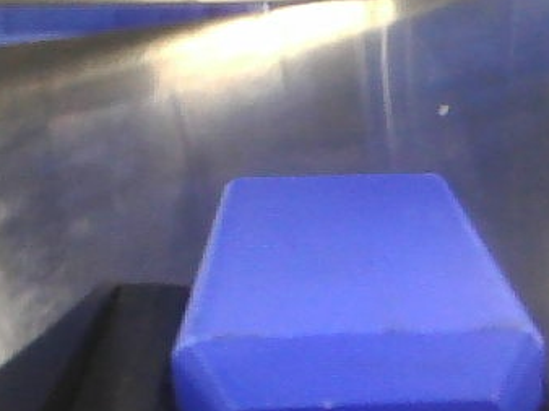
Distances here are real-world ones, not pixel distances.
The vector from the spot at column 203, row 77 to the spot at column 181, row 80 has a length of 1.2 centimeters.
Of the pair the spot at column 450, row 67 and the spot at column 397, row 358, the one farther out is the spot at column 450, row 67.
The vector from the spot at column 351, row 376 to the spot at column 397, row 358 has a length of 0.5 centimeters.
